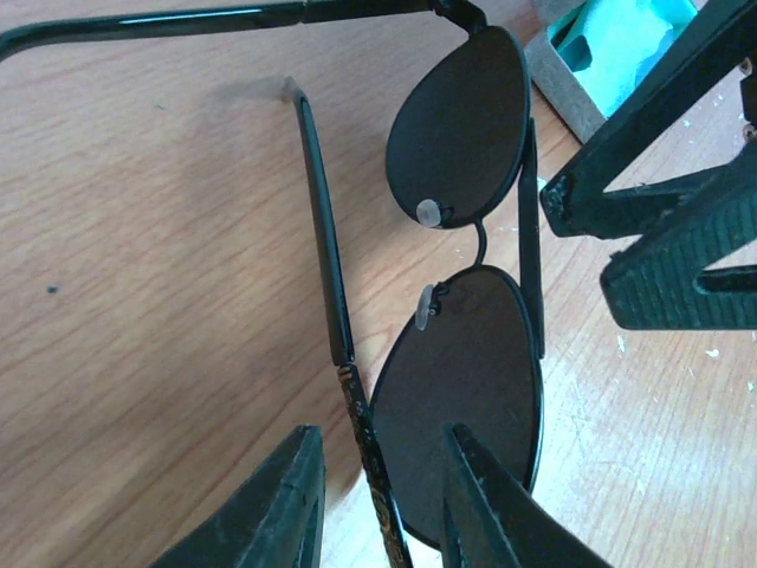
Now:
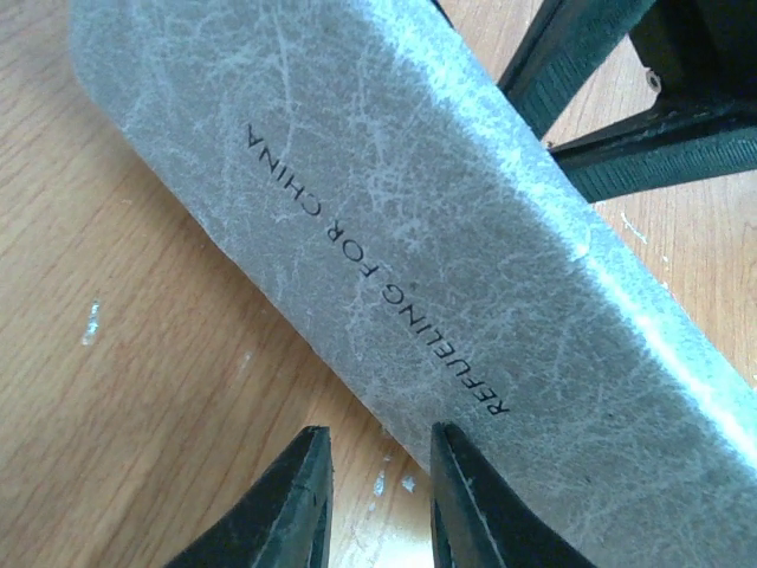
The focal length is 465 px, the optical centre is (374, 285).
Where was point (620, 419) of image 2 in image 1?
out of view
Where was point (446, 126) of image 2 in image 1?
out of view
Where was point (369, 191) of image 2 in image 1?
out of view
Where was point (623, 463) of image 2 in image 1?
out of view
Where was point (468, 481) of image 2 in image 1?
on the gripper
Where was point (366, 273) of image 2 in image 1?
out of view
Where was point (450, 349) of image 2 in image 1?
out of view
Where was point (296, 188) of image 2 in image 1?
out of view
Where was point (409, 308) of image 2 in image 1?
out of view
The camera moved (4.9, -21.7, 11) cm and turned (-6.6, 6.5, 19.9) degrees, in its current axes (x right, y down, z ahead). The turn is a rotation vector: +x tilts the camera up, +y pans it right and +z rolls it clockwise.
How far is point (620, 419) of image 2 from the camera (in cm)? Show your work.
In image 1: out of view, so can't triangulate
Estimated depth ≈ 7.0 cm
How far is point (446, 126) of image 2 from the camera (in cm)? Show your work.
In image 1: out of view, so can't triangulate
Estimated depth ≈ 6.2 cm
